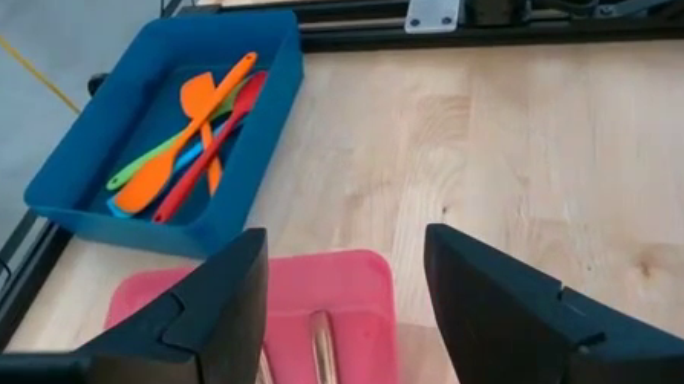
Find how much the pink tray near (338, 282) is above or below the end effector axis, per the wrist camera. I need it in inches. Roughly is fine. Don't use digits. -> down: five inches
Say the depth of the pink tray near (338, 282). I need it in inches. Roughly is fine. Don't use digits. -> thirteen inches
